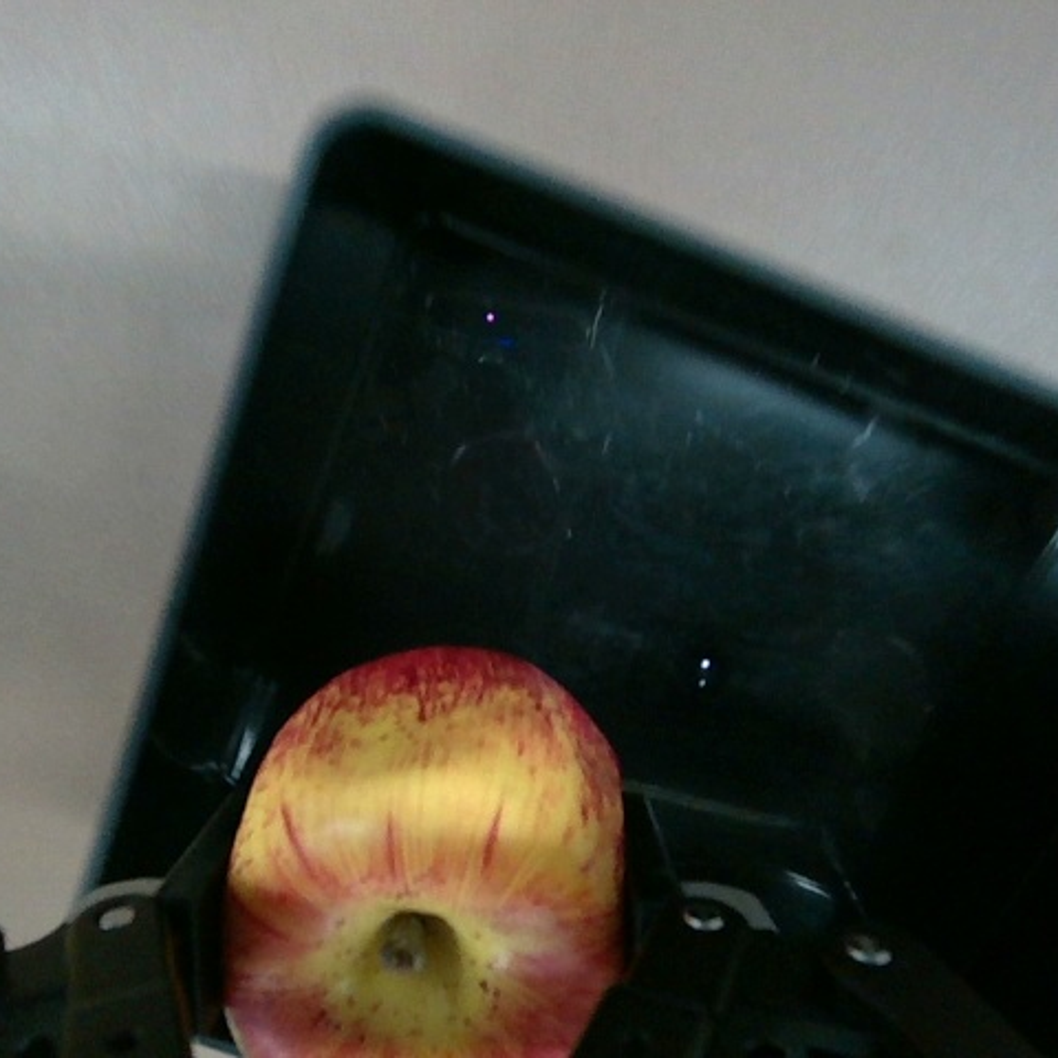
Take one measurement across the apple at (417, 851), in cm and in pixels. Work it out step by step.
True size ≈ 5.9 cm
Endpoints: (232, 851), (622, 851)
Size in the image = 622 − 232 = 390 px
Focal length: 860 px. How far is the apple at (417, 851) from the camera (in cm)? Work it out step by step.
Distance = focal length × true size / size in the image = 860 × 5.9 / 390 = 13.0 cm
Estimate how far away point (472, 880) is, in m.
0.120
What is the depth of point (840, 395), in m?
0.279
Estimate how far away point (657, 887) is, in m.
0.124
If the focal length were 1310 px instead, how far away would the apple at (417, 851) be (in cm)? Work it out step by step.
Distance = focal length × true size / size in the image = 1310 × 5.9 / 390 = 19.8 cm
